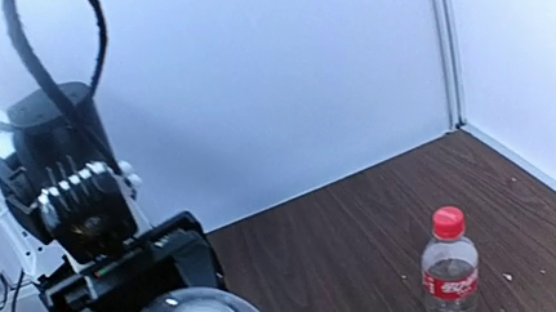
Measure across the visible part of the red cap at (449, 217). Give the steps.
True span ~ 3.2 cm
Edge pixels: (449, 206), (449, 239)
Span in pixels = 239 - 206 = 33 px
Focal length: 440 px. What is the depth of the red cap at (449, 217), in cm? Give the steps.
Distance = focal length * true span / span in pixels = 440 * 3.2 / 33 = 42.7 cm
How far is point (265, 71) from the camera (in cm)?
72.9
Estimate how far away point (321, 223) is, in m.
0.708
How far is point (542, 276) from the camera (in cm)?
47.6
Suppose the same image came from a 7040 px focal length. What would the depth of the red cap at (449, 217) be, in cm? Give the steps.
Distance = focal length * true span / span in pixels = 7040 * 3.2 / 33 = 682.7 cm
